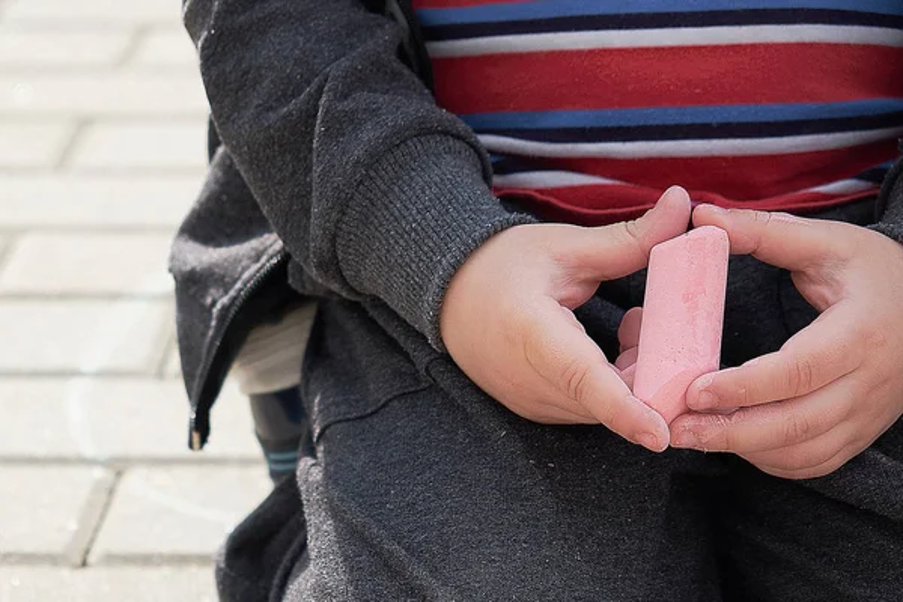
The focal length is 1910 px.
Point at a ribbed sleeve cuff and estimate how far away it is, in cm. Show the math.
Location: (419, 226)
Opposite edges: (383, 300), (461, 140)
Span in pixels = √((461 − 383)² + (300 − 140)²) = 178 px
Physical span ≈ 5.8 cm
Depth = focal length × physical span / span in pixels = 1910 × 5.8 / 178 = 62.2 cm
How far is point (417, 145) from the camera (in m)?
0.633
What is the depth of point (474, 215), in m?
0.612
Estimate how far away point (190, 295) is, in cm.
71.5
